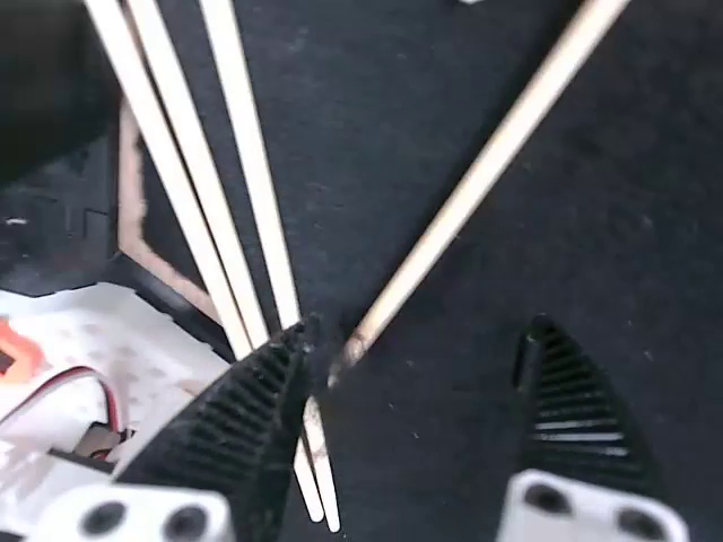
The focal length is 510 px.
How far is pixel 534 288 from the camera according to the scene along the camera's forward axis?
149mm

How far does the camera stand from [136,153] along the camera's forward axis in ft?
0.450

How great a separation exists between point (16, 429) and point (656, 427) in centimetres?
19.7

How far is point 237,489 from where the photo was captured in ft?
0.272

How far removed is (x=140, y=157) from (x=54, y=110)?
25mm

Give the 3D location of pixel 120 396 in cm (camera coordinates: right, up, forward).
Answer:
(-6.9, -3.9, 15.2)

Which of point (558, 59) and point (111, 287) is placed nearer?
point (558, 59)

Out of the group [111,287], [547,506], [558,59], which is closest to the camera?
[547,506]

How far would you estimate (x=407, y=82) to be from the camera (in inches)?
4.92

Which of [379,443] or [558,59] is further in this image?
[379,443]

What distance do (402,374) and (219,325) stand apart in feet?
0.199

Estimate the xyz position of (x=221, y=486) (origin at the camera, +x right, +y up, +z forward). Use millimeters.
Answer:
(-21, -36, 83)

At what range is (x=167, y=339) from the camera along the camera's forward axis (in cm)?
15.1

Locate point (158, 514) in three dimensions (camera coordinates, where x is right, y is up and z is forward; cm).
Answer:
(-2.8, -3.6, 7.4)

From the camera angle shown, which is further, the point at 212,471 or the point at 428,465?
the point at 428,465

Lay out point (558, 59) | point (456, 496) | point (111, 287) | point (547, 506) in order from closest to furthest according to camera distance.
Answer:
1. point (547, 506)
2. point (558, 59)
3. point (111, 287)
4. point (456, 496)

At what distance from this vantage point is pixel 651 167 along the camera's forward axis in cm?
13.2

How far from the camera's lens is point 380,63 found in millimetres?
123

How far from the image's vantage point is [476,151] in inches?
5.19

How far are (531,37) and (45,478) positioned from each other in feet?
0.535

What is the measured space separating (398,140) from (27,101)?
83 millimetres

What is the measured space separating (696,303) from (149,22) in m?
0.164

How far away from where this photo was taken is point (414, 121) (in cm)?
12.9
